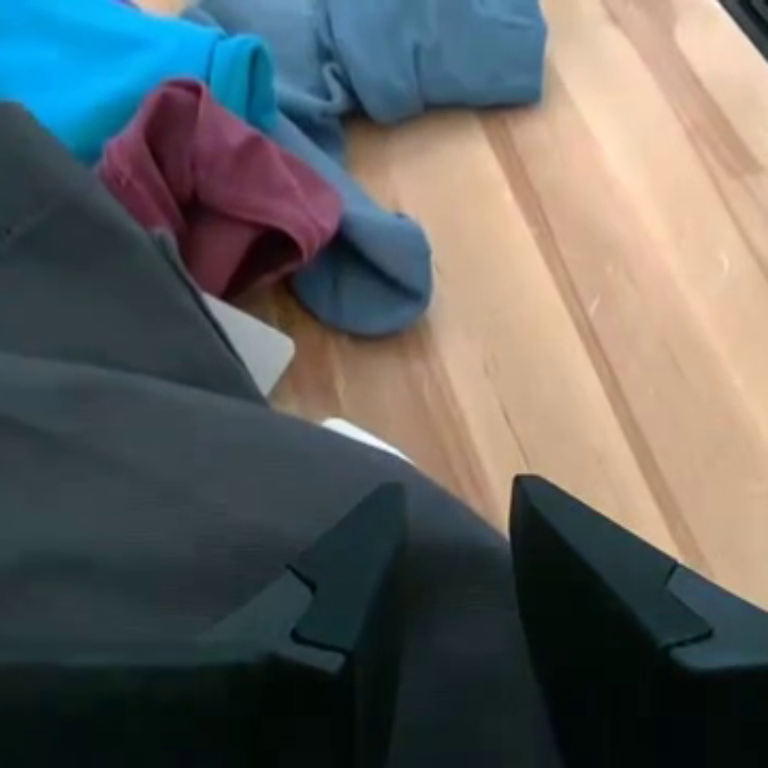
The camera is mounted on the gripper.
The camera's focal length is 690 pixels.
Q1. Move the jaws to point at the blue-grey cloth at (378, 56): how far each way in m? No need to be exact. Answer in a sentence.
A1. To line the gripper up with the blue-grey cloth at (378, 56), it should move 0.02 m left and 0.09 m up.

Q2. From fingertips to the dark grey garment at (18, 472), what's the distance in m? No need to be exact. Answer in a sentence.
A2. The gap from the gripper tips to the dark grey garment at (18, 472) is around 0.09 m.

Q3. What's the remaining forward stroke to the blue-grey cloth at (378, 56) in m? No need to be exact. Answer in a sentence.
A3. The forward distance from the fingertips along the approach axis to the blue-grey cloth at (378, 56) is 0.22 m.

